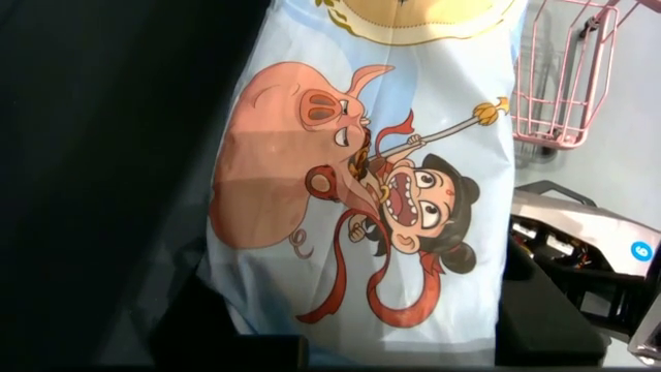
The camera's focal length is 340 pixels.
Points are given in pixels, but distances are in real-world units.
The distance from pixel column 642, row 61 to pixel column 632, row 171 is 28.9cm.
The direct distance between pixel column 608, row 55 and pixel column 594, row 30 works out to 7.7cm.
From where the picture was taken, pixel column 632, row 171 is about 88.9cm away.
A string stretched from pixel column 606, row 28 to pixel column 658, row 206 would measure 48.1cm.
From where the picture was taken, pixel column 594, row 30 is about 86.9cm away.
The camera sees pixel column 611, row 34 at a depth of 84.2cm.
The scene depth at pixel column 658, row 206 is 88.1cm.
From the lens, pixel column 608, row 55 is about 85.2cm away.
